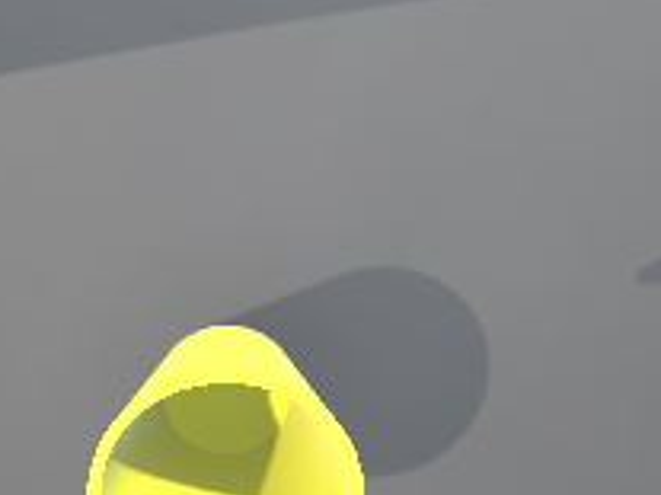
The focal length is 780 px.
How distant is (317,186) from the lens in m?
0.27

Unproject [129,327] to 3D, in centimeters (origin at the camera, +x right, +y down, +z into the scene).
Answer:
(-7.0, 2.8, 26.6)

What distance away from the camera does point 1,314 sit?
0.26m

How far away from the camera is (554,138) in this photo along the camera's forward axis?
0.896 feet

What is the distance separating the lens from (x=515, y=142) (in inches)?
10.69

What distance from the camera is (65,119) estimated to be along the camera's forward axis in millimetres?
252

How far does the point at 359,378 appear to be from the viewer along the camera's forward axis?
28.0 cm

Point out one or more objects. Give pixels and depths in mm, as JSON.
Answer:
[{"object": "cup", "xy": [225, 480], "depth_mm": 259}]

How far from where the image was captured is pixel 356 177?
26.7cm

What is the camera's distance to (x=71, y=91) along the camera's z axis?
0.25 m
